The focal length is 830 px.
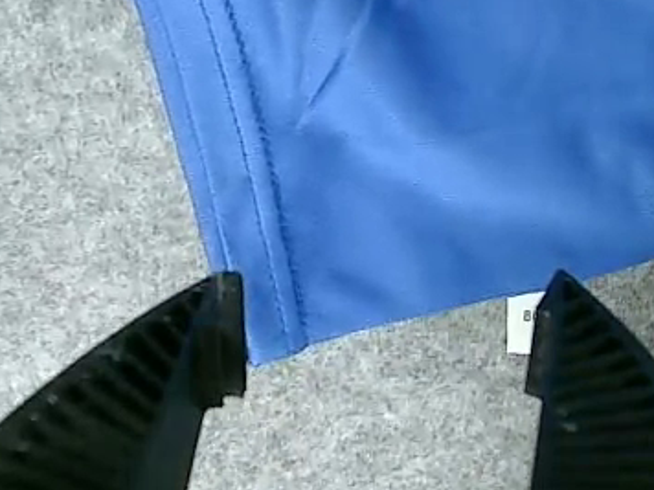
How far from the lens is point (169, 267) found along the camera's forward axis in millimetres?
230

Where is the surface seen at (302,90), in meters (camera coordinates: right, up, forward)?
(-0.006, 0.039, 0.211)

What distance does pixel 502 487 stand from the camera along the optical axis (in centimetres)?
26.6

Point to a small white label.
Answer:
(528, 322)

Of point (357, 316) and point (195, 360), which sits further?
point (357, 316)

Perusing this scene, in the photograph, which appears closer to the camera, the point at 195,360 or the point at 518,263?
the point at 195,360

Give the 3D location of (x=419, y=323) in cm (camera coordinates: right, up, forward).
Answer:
(2.6, -2.2, 24.1)

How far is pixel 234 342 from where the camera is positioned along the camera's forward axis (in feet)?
0.399

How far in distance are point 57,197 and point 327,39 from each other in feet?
0.274

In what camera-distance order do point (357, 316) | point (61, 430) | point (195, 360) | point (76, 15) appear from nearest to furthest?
1. point (61, 430)
2. point (195, 360)
3. point (76, 15)
4. point (357, 316)

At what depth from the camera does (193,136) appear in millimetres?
215

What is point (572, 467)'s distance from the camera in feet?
0.303

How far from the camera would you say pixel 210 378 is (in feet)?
0.393

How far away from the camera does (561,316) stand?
0.401ft

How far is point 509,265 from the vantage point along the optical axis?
23.2cm

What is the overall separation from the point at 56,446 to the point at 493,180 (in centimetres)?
15.5

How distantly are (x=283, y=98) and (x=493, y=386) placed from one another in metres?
0.105

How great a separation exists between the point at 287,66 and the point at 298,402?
0.330 ft
